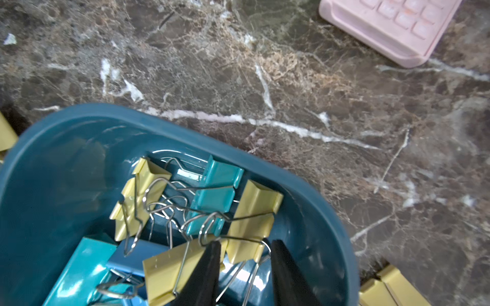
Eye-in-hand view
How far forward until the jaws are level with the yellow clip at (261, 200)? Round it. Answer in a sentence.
The approach-axis offset between the TCP and the yellow clip at (261, 200) is 3 centimetres.

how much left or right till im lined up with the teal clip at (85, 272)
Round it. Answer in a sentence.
The lateral offset of the teal clip at (85, 272) from the gripper fingertips is 11 centimetres to the left.

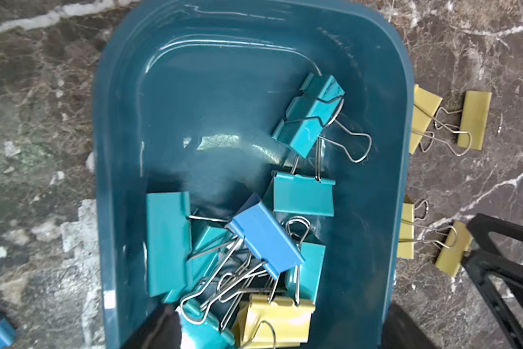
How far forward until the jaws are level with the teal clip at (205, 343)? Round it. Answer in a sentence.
The approach-axis offset between the TCP and the teal clip at (205, 343) is 7 centimetres.

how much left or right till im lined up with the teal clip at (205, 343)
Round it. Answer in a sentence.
The lateral offset of the teal clip at (205, 343) from the gripper fingertips is 5 centimetres to the left.

